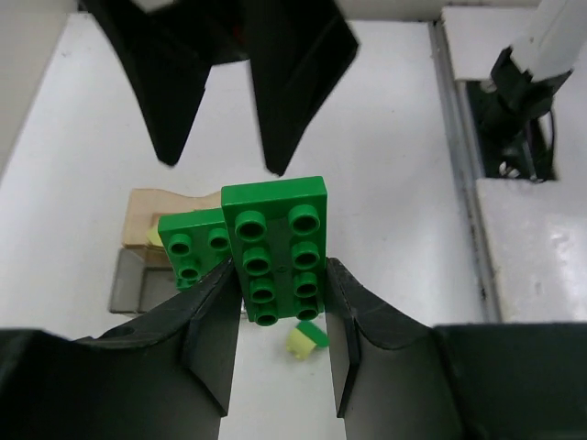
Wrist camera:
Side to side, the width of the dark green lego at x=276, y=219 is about 1.2 inches.
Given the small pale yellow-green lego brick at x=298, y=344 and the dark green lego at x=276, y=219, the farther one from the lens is the small pale yellow-green lego brick.
